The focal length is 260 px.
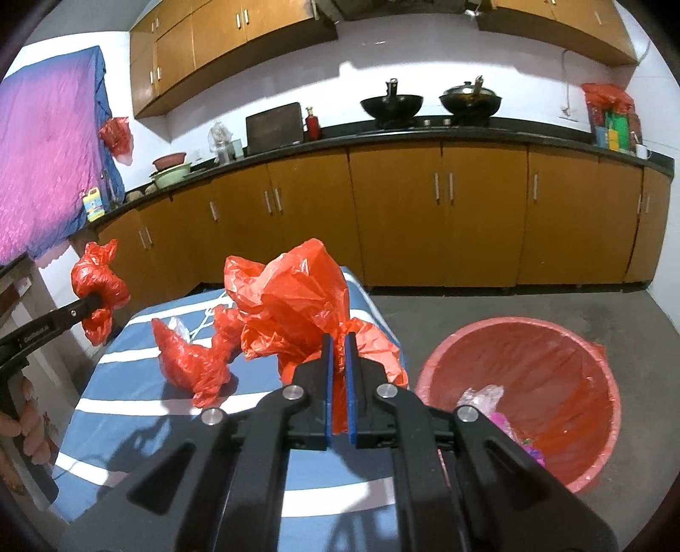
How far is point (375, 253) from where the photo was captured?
3.897 ft

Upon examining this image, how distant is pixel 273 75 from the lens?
132.7cm

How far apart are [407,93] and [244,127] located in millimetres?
1132

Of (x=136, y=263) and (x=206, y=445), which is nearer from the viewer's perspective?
(x=206, y=445)

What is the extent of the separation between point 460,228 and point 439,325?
0.425 metres

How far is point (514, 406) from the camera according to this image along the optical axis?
1.126ft

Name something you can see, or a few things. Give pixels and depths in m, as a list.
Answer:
- black counter [468, 134]: 0.802 m
- grey floor [531, 306]: 0.998 m
- red bin [519, 404]: 0.337 m

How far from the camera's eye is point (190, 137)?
1703mm

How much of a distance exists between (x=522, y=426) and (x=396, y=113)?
4.079ft

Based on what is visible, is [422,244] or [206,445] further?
[422,244]

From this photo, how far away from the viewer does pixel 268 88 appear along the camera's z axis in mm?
1387

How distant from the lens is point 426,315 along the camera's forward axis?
44.43 inches

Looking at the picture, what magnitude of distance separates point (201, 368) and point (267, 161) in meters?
1.056

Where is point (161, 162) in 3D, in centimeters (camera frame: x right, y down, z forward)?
(-136.3, -88.6, 152.6)

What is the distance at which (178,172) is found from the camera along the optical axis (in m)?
1.613

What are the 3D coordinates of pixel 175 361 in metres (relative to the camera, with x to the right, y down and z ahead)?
(-0.207, 0.107, 0.272)

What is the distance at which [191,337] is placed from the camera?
16.20 inches

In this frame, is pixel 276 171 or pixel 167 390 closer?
pixel 167 390
